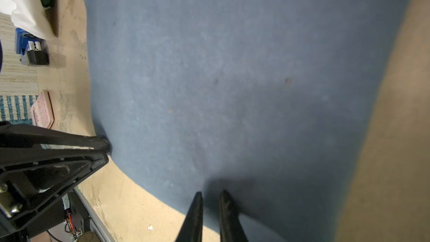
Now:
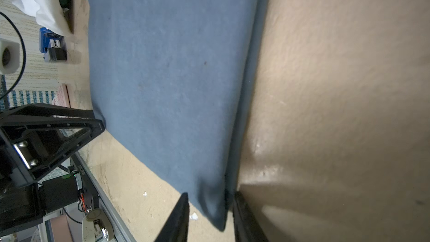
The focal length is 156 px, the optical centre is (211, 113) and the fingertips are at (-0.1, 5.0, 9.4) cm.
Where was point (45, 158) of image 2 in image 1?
[31, 198]
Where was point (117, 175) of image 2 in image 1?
[115, 200]
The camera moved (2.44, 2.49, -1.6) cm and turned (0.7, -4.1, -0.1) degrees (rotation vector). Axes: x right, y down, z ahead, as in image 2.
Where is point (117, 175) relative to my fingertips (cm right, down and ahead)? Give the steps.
Same point in image 1: (115, 200)
Lens distortion: small
With the camera's turn undone = (115, 200) rotated by (-0.7, 4.1, 0.1) degrees = (129, 199)
Parallax in y = 199 - 175 = 24 px
Pixels from centre = 199 - 113 = 86 px
Depth = (focal length · move down - pixels from centre · move ahead) / parallax = (156 · 2.49 - 86 · (-1.6)) / 24 = (388.44 - (-137.6)) / 24 = 526.04 / 24 = 21.9 cm
Right of the camera ≈ -13.2 cm
Down from the camera ≈ 8.1 cm
From the fingertips = (right, down, depth) - fingertips = (-13.2, 8.1, 21.9) - (-0.1, 5.0, 9.4) = (-13.1, 3.1, 12.5) cm
Is that point where the fingertips would close? no
